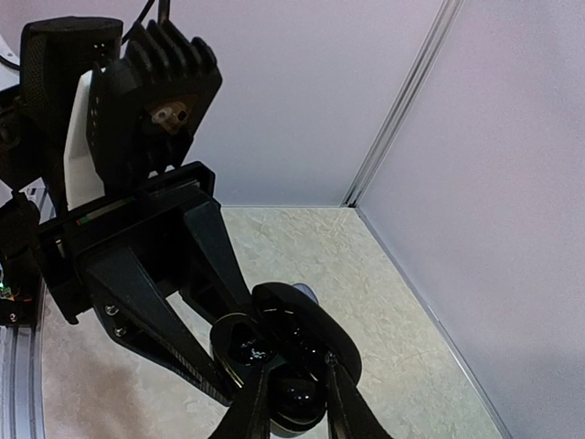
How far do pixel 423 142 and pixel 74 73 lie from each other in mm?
688

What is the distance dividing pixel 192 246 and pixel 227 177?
0.555 meters

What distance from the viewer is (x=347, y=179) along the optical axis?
83.5cm

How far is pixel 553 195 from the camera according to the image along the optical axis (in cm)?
40.7

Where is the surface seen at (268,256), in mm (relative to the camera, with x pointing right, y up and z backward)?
(-49, -73, -595)

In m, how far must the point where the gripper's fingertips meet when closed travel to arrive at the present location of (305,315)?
0.024

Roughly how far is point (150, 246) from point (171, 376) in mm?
313

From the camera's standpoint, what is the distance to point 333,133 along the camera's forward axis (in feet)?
2.307

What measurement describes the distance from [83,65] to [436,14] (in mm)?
736

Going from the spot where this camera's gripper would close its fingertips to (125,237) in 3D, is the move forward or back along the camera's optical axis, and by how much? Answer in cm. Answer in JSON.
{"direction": "forward", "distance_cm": 2.5}

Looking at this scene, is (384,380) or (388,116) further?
(388,116)

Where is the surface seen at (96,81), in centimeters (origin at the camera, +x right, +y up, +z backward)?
(-5.6, 3.9, -7.1)

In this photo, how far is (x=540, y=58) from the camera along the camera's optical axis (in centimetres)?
39.5

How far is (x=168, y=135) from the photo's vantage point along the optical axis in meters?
0.094

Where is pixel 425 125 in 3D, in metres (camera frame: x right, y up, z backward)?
(0.304, 0.213, -0.655)

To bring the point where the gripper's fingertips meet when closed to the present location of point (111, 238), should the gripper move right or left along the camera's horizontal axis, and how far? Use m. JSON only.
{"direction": "left", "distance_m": 0.075}

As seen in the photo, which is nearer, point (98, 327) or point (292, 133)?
point (98, 327)

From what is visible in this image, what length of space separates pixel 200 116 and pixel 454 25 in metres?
0.724

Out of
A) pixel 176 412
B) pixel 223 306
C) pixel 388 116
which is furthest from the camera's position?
pixel 388 116

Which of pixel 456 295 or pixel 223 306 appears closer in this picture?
pixel 223 306

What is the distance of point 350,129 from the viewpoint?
0.717m

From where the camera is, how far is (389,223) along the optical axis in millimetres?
765

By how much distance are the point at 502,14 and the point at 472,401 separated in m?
0.776

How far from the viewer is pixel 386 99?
692 mm

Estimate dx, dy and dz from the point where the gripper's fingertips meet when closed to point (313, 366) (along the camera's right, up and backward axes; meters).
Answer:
(0.006, 0.001, -0.007)

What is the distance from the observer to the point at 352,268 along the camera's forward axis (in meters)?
0.649

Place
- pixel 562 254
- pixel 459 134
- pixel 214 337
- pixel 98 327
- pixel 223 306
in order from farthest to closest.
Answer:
1. pixel 459 134
2. pixel 562 254
3. pixel 98 327
4. pixel 223 306
5. pixel 214 337
